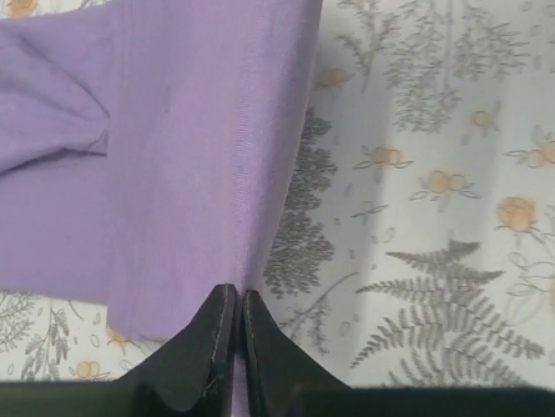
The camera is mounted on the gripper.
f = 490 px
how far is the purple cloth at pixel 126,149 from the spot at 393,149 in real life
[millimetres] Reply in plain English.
The distance is about 172 mm.

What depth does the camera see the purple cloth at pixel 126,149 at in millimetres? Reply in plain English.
325 mm, roughly.

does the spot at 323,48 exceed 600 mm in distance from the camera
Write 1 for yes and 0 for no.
0

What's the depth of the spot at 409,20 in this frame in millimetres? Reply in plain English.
310 mm, roughly.

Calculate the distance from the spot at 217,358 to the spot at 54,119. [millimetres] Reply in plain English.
Somewhere around 305 mm.

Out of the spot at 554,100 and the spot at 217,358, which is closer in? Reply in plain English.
That's the spot at 217,358.

